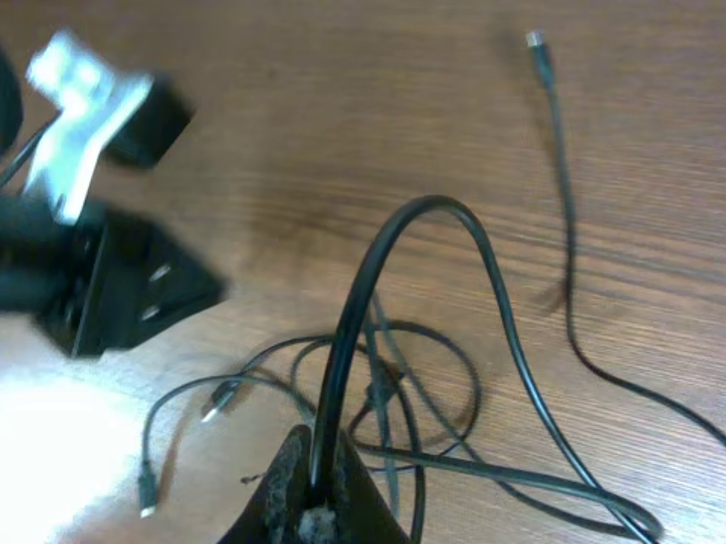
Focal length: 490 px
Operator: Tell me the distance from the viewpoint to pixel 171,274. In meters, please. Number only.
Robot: 0.246
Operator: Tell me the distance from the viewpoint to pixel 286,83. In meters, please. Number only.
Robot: 0.330
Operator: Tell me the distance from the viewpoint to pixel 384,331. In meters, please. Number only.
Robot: 0.305
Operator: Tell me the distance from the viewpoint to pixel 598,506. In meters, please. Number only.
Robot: 0.274
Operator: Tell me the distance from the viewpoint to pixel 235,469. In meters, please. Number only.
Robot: 0.322
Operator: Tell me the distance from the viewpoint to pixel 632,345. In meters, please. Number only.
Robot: 0.275
